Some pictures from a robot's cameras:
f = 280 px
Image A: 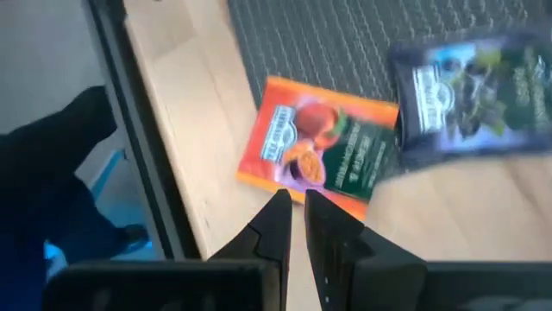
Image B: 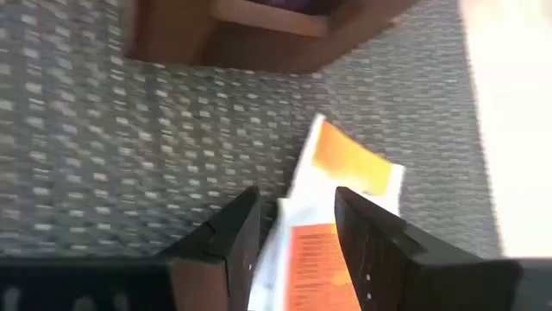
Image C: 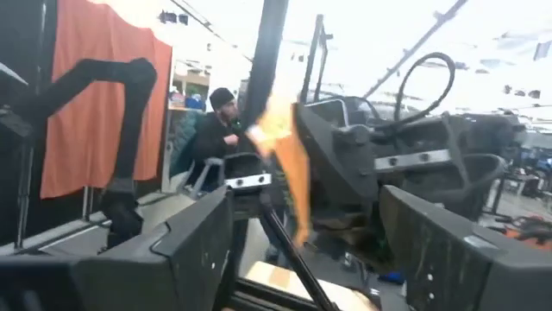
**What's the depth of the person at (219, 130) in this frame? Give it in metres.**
2.017

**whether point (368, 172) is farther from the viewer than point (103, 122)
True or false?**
false

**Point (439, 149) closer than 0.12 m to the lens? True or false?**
false

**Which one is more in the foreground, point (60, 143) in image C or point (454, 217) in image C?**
point (454, 217) in image C

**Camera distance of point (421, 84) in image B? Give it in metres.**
0.184

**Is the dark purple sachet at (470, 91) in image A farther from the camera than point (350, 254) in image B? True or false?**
true

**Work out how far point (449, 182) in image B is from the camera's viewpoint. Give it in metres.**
0.185

